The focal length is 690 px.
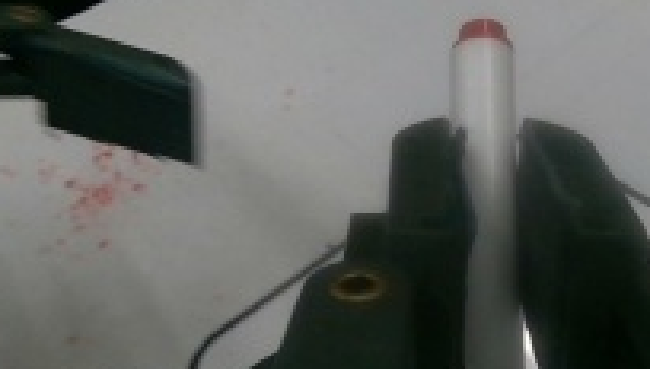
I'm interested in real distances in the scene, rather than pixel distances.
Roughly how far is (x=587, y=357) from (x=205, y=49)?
344 millimetres

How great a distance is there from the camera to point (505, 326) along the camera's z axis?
89mm

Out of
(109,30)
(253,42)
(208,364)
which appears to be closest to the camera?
(208,364)

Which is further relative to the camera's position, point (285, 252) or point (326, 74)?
point (326, 74)

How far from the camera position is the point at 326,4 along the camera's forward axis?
39.6 cm

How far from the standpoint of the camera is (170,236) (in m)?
0.290

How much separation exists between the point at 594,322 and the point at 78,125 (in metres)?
0.136

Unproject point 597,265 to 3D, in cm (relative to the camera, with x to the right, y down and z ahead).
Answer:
(3.0, 0.9, 7.2)

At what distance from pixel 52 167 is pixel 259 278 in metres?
0.140

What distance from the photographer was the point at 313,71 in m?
0.350

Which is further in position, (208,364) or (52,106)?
(208,364)

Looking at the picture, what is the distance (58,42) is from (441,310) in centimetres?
12.2

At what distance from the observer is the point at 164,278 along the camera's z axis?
274 mm

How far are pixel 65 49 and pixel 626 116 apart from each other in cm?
21.1

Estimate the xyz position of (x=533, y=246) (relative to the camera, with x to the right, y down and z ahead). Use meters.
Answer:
(0.027, 0.008, 0.086)

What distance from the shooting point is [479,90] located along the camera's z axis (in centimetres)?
9.4

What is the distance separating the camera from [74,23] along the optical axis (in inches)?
17.79

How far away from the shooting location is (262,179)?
11.85 inches

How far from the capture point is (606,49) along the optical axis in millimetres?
306

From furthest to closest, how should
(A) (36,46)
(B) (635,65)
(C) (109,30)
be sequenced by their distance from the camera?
(C) (109,30)
(B) (635,65)
(A) (36,46)

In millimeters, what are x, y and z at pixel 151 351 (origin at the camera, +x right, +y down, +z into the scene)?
(-58, 57, 251)

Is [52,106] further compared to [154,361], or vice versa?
[154,361]

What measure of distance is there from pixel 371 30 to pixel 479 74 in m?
0.278
